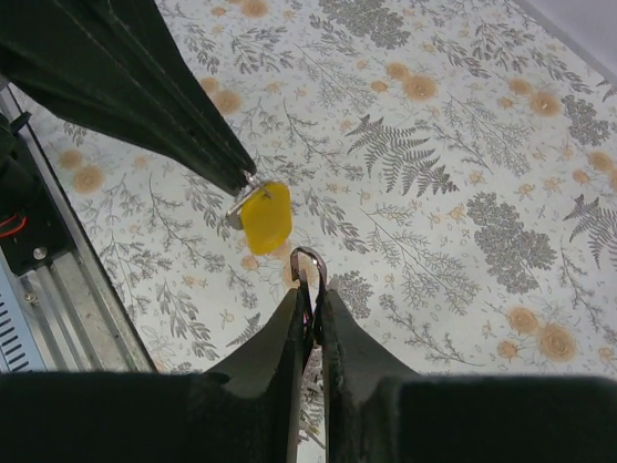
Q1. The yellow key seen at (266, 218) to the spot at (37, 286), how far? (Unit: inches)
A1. I get 17.2 inches.

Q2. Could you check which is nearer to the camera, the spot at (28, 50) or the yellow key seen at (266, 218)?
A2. Going with the spot at (28, 50).

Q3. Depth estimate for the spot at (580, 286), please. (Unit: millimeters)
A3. It's about 480 millimeters away.

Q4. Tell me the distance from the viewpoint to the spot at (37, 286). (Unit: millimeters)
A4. Around 486 millimeters.

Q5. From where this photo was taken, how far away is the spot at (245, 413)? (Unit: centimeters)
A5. The spot at (245, 413) sits about 3.9 centimeters away.

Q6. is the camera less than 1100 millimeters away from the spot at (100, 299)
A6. yes

